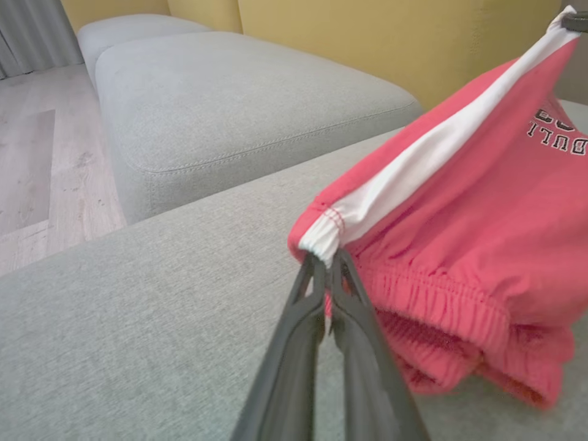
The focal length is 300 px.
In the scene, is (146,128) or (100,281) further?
(146,128)

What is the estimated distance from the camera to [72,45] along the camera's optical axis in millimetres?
2689

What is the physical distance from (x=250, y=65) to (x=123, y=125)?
1.015ft

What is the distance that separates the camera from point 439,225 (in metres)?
0.142

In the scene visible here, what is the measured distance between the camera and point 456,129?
0.136m

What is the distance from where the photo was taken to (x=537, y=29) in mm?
568

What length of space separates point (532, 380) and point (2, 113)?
251.1 centimetres

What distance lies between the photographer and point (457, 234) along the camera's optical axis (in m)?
0.137

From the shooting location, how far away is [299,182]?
10.91 inches

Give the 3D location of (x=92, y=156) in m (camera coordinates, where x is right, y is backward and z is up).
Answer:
(-0.787, -1.253, 0.250)

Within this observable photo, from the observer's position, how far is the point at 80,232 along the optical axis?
2.887 feet

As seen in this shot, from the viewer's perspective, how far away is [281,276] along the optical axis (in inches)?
7.31

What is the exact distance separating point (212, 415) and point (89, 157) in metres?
1.402

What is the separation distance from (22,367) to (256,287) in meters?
0.125

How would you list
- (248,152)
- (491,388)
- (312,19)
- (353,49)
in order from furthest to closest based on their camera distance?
(312,19)
(353,49)
(248,152)
(491,388)

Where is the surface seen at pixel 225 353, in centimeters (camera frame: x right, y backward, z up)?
(-3.4, -15.0, -6.7)

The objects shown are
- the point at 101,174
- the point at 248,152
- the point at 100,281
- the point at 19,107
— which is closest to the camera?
the point at 100,281

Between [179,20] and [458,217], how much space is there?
199.1cm

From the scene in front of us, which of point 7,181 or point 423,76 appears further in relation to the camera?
point 7,181

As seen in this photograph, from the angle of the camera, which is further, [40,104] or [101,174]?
[40,104]

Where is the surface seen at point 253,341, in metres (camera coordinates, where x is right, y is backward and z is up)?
(-0.021, -0.153, -0.062)

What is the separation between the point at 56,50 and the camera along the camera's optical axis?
265.4 cm

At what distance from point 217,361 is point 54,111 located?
6.982ft
